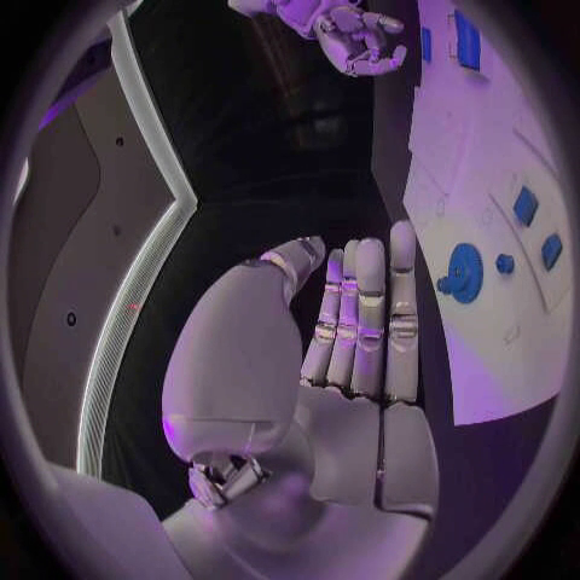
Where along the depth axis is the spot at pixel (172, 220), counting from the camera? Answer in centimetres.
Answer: Approximately 113.3 cm.
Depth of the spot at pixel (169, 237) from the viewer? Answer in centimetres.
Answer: I'd estimate 113.6 cm.
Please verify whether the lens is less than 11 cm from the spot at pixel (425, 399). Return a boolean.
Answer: False
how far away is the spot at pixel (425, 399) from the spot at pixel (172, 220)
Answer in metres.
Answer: Around 1.703 m.
